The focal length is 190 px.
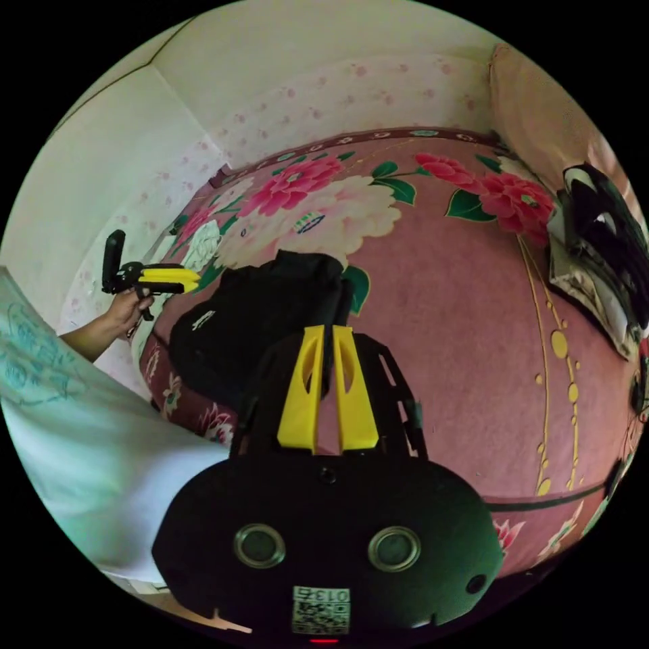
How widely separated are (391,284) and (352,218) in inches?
12.20

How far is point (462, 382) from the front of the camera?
279 mm

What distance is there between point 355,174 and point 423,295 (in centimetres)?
75.4

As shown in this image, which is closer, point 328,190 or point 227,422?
point 227,422

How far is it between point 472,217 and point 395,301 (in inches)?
16.18

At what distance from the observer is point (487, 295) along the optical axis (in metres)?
0.317

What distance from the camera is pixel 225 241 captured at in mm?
824

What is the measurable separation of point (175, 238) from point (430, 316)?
2212mm

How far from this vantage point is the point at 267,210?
81.3 cm

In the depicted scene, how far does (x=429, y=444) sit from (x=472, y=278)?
0.361m

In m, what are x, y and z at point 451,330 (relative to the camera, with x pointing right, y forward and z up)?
(0.247, 0.323, -0.001)

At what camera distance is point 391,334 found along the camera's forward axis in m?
0.364

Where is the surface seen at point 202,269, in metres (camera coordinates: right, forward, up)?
(-0.615, 0.788, 0.301)

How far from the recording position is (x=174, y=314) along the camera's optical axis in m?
0.718

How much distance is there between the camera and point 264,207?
33.39 inches

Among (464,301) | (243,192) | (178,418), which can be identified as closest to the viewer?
(464,301)

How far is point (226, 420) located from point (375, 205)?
80.3cm

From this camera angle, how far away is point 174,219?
1455mm

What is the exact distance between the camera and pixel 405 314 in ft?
1.217

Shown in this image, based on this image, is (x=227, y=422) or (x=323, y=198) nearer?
(x=227, y=422)

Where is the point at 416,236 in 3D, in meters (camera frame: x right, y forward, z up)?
(0.246, 0.443, 0.254)

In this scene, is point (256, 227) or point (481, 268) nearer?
point (481, 268)

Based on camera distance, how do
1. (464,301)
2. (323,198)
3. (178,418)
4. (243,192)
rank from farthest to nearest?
(243,192) > (323,198) > (178,418) > (464,301)
